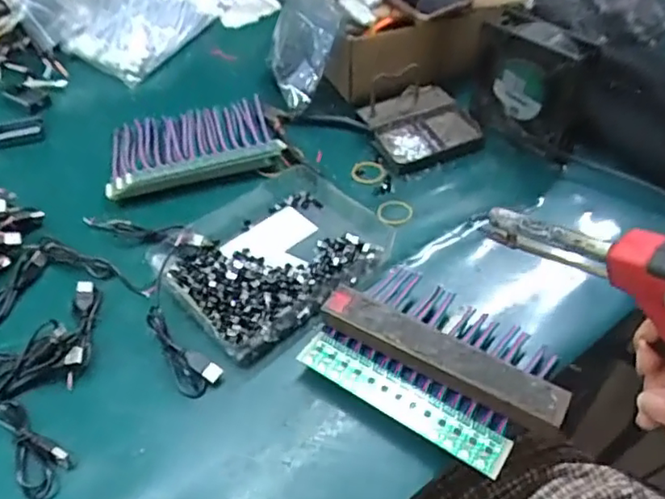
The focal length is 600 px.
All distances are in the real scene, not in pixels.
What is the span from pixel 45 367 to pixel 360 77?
496mm

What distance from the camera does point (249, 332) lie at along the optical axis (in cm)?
48.9

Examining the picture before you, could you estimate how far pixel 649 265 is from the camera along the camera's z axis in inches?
11.99

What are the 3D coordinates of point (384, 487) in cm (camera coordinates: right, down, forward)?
(3.6, 16.4, 41.6)

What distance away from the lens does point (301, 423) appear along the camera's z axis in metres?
0.46

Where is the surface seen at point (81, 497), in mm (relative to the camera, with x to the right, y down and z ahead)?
(-172, 171, 414)

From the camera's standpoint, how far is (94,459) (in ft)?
1.41

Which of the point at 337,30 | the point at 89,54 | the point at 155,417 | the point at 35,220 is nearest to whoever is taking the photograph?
the point at 155,417

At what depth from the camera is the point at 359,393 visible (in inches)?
17.60

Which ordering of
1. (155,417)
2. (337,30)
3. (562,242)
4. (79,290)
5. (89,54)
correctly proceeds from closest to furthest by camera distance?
(562,242) → (155,417) → (79,290) → (337,30) → (89,54)

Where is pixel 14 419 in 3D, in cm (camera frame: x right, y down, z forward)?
(-23.5, 12.6, 44.6)

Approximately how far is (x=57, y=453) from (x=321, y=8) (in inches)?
20.34

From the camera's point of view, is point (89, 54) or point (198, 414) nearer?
point (198, 414)

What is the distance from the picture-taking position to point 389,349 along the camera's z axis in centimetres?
45.7

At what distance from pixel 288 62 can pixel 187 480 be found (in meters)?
0.50

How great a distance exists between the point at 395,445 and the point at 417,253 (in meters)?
0.19

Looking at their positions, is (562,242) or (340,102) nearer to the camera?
(562,242)

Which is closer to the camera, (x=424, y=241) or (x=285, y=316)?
(x=285, y=316)

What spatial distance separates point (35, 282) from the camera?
529mm

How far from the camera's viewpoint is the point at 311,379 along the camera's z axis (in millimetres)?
473

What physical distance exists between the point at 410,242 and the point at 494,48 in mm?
257

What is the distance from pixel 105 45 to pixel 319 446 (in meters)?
0.59

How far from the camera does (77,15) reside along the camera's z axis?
2.563ft
